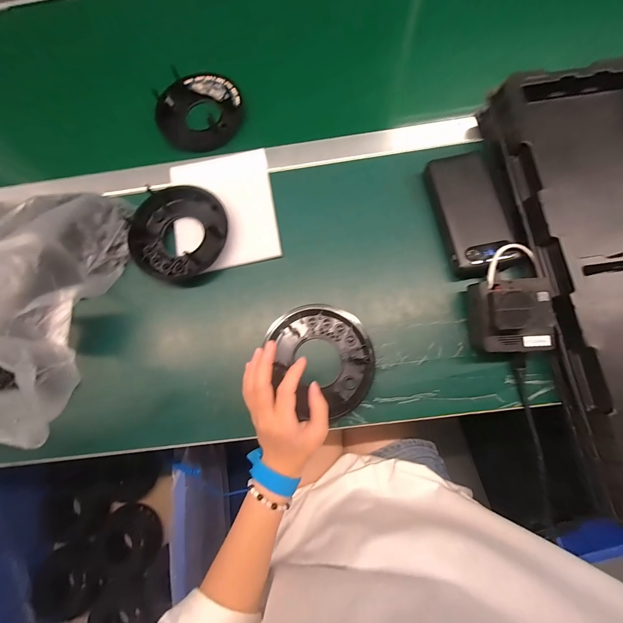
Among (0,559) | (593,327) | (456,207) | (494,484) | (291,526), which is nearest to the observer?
(593,327)

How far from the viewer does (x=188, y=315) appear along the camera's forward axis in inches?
18.08

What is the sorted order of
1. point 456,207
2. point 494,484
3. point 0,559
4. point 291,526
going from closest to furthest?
point 456,207 < point 291,526 < point 0,559 < point 494,484

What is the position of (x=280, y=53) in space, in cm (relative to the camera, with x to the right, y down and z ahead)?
(-6.3, -52.4, 58.8)

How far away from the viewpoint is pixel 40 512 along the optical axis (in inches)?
22.37

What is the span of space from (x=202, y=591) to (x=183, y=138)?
0.56 meters

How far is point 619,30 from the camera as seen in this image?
75.2 centimetres

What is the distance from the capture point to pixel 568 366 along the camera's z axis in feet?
1.00

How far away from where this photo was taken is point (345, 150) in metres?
0.41

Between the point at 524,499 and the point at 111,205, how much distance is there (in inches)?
36.45

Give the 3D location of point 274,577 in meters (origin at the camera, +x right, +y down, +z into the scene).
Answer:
(-0.038, 0.277, 0.302)

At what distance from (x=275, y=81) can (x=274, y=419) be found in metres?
0.68

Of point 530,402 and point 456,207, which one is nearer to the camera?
point 530,402

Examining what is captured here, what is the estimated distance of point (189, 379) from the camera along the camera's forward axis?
465mm

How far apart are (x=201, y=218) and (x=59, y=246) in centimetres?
15.5

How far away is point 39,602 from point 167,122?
0.90 metres

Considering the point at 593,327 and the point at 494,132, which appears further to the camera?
the point at 494,132

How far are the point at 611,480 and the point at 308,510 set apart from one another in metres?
0.34

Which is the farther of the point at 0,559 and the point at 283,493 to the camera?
the point at 0,559

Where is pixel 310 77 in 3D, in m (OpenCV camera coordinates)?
(-0.002, -0.495, 0.612)

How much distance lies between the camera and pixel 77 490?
63.4cm

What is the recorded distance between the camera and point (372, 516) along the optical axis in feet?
1.21

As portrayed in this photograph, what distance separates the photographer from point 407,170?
39.5 cm
